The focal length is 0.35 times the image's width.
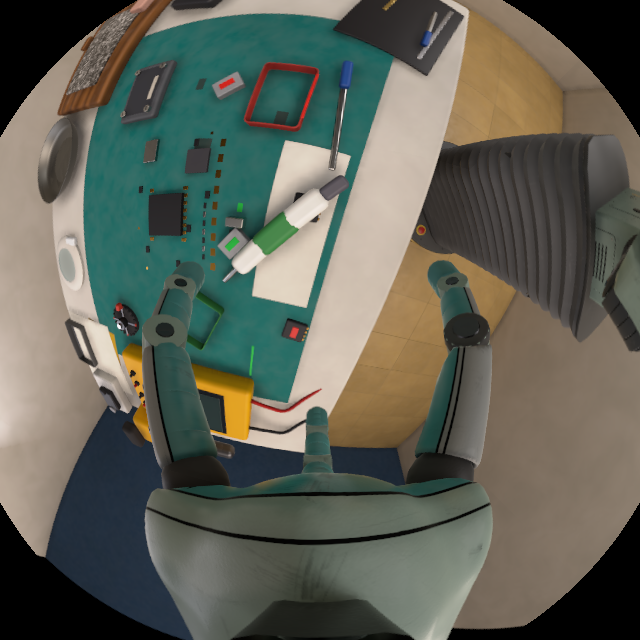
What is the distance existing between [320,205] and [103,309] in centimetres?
70.6

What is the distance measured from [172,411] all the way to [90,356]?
0.993 m

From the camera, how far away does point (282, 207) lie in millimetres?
364

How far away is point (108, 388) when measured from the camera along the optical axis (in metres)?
0.596

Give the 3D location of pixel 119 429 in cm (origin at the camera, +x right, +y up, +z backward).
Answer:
(-216.4, -118.2, -148.4)

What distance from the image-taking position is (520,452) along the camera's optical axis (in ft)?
2.881

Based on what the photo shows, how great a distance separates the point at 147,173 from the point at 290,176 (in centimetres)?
32.1

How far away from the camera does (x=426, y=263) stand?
3.903 feet

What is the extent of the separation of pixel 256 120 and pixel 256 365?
56.2 cm

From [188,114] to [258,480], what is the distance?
245.7cm

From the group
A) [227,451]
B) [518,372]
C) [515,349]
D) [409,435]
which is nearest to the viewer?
[227,451]

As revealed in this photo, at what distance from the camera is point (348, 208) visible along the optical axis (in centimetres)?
37.6

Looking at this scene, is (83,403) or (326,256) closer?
(326,256)

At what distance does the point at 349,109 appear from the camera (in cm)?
26.7

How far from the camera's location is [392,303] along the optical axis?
1.328 metres

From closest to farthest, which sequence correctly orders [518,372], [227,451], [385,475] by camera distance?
[227,451] → [518,372] → [385,475]

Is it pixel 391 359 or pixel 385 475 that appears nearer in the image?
pixel 391 359

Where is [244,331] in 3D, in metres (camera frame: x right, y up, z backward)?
(-0.179, -0.027, -0.506)

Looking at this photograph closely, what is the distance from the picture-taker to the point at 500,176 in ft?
0.948

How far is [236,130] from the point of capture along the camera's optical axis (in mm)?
280

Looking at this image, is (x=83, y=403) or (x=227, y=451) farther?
(x=83, y=403)

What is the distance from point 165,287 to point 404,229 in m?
0.426

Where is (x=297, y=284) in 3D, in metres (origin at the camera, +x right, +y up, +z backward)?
(-0.046, 0.072, -0.446)
